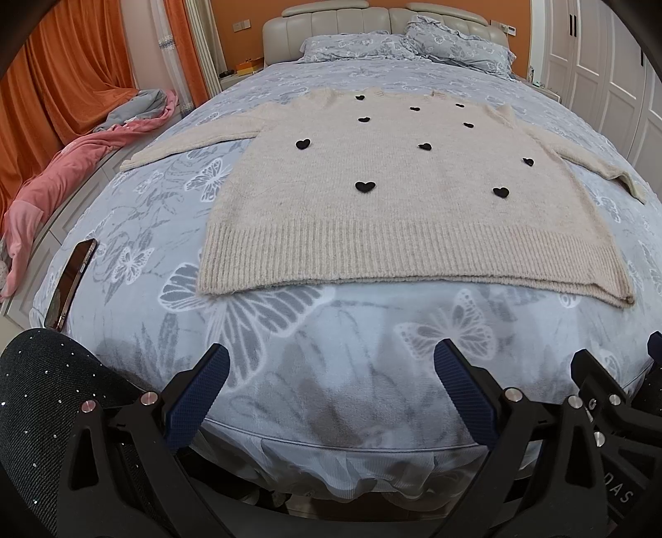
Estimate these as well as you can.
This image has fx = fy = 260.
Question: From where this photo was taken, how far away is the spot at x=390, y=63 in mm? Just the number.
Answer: 944

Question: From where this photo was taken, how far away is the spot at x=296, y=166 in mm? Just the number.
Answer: 306

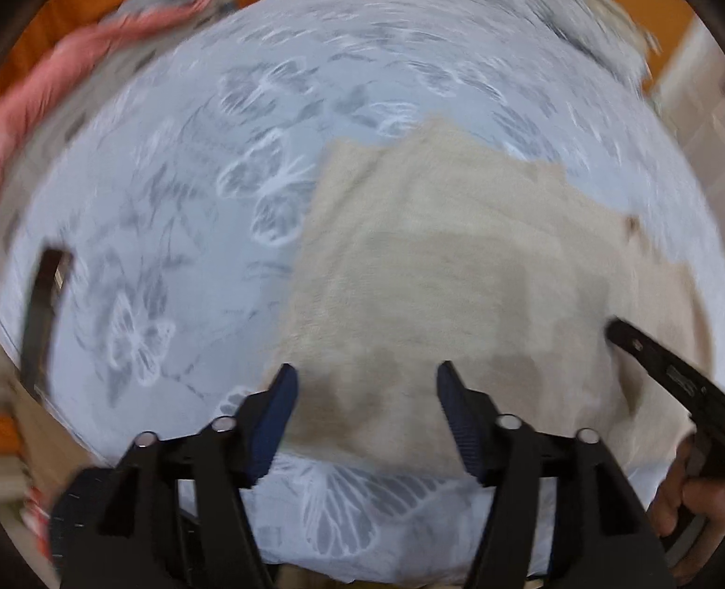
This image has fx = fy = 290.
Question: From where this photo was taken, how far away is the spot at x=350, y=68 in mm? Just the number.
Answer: 289

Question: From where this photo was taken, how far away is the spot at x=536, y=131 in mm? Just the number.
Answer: 284

